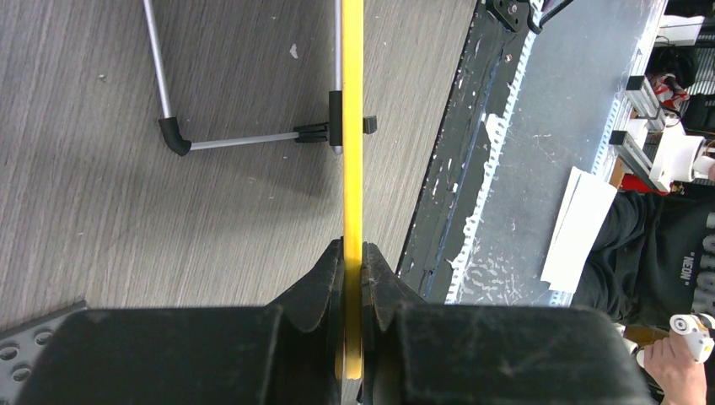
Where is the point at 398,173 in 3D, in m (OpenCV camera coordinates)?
(0.043, -0.033, 0.383)

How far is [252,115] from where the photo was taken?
10.79 inches

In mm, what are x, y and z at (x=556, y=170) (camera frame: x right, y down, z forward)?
(333, -57, 605)

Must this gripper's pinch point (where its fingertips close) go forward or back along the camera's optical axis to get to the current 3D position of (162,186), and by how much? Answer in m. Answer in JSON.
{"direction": "forward", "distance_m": 0.097}

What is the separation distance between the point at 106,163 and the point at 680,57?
3841mm

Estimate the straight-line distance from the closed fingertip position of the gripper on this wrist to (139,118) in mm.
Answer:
173

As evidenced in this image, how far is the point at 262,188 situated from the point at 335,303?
0.221 m

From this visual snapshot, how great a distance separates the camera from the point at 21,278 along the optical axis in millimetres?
210

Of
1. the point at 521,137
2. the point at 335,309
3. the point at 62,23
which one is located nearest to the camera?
the point at 335,309

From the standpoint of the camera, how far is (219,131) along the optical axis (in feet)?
0.859

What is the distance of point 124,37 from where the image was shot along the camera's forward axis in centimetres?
21.6

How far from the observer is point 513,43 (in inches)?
17.92

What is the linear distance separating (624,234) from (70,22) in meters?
1.171

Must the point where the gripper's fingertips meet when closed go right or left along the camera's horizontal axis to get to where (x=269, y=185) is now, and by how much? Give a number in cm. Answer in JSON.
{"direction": "left", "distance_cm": 6.9}

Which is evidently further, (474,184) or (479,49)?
(474,184)

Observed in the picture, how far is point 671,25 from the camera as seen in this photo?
2.514 meters

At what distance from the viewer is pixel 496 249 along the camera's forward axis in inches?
21.17

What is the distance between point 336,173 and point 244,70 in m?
0.117

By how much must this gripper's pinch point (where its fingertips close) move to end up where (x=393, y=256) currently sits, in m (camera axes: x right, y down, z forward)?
(0.043, 0.039, 0.257)

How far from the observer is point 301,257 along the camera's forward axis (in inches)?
12.95

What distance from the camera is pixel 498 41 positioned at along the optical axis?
1.435 feet

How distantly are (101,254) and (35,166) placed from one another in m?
0.063

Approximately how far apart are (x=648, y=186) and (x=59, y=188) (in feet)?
3.798

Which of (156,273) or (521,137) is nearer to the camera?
(156,273)

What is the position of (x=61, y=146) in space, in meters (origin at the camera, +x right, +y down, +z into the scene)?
(-0.171, -0.034, 0.208)

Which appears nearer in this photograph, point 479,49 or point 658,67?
point 479,49

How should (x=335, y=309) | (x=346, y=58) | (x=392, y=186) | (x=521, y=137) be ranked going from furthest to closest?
(x=521, y=137)
(x=392, y=186)
(x=346, y=58)
(x=335, y=309)
